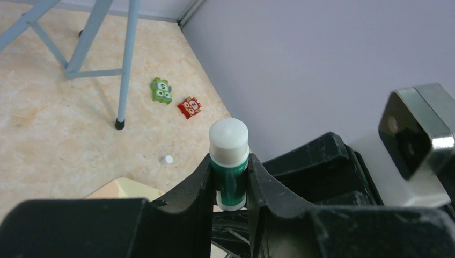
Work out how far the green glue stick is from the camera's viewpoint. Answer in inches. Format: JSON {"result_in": 4.1}
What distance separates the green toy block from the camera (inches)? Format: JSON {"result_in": 24.6}
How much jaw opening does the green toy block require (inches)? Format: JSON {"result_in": 2.0}
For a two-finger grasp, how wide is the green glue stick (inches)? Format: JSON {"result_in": 0.7}
